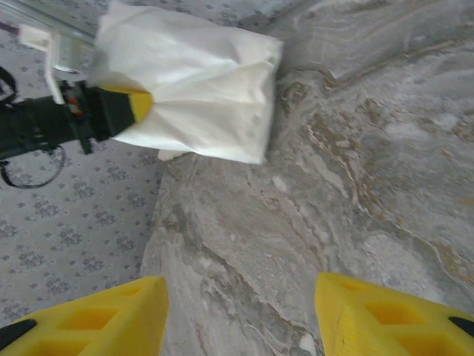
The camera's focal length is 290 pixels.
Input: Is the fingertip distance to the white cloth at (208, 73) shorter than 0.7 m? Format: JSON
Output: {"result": true}
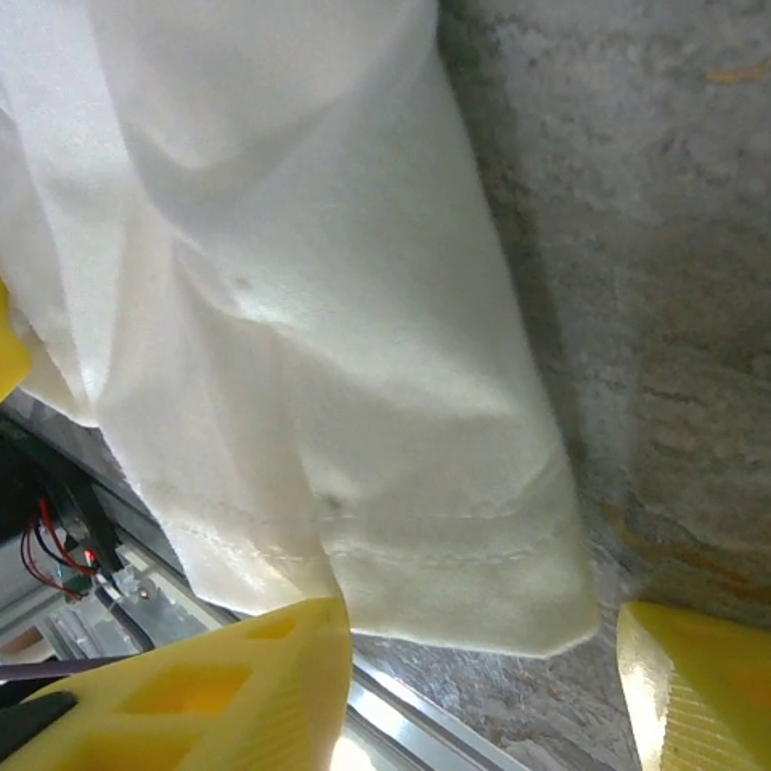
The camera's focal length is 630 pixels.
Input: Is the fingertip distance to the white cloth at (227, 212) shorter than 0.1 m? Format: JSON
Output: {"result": true}
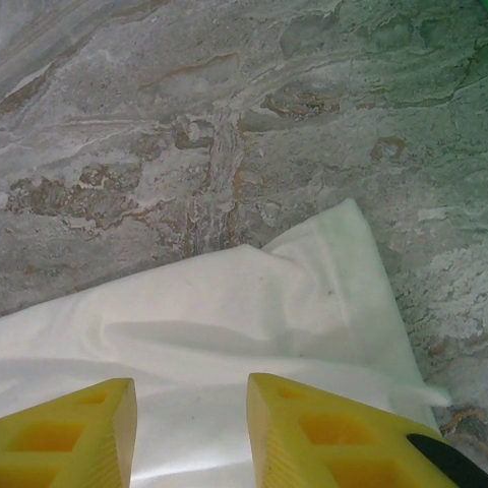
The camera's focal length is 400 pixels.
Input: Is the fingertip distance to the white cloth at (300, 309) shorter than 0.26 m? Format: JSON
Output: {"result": true}
